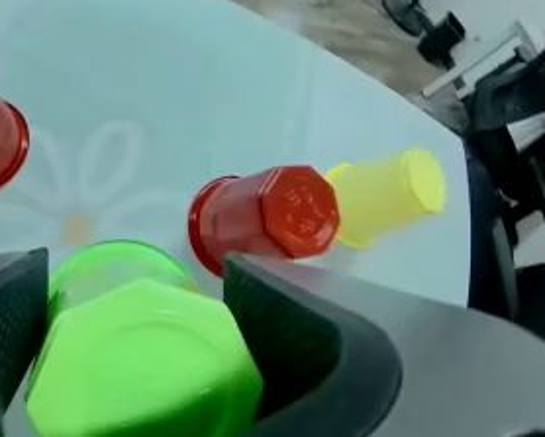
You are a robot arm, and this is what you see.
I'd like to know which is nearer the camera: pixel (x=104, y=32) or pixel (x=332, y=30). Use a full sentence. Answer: From the camera's viewpoint, the closer of pixel (x=104, y=32) and pixel (x=332, y=30) is pixel (x=104, y=32).
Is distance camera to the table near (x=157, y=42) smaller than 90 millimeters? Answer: no
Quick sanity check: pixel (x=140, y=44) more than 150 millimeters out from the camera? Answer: yes
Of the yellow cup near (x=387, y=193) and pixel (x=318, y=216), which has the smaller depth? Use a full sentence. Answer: Checking the yellow cup near (x=387, y=193) against pixel (x=318, y=216), the one with less depth is pixel (x=318, y=216).
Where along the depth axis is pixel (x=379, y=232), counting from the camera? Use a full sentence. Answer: Pixel (x=379, y=232) lies at roughly 259 millimeters from the camera.
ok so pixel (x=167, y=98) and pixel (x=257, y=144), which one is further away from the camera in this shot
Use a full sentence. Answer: Out of pixel (x=167, y=98) and pixel (x=257, y=144), the one further from the camera is pixel (x=257, y=144).
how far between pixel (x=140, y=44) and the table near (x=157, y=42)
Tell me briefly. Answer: Straight-line distance, pixel (x=140, y=44) to the table near (x=157, y=42): 17 millimeters.
